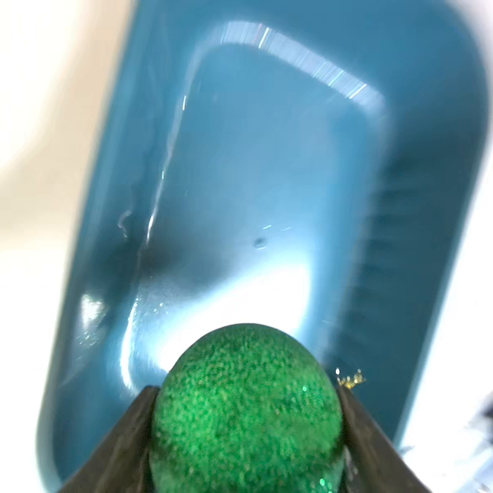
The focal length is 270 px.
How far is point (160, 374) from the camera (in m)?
0.167
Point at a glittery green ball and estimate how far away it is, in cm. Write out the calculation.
Position in the image: (245, 428)
Edges: (155, 408), (340, 408)
Apparent span = 340 - 155 = 185 px
Real span: about 5.0 cm
Distance from the camera = focal length * real span / apparent span = 270 * 5.0 / 185 = 7.3 cm
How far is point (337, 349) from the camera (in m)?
0.191
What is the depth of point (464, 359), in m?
0.242
